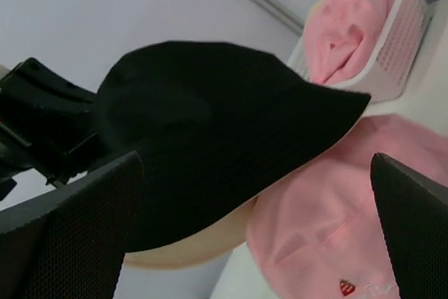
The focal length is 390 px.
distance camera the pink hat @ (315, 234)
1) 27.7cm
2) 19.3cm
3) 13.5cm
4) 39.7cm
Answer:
1) 27.7cm
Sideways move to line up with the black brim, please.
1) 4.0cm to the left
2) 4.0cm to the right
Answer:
1) 4.0cm to the left
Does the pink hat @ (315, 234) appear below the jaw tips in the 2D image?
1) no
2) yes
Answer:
2) yes
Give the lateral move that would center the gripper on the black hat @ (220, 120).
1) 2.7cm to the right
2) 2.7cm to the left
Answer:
2) 2.7cm to the left
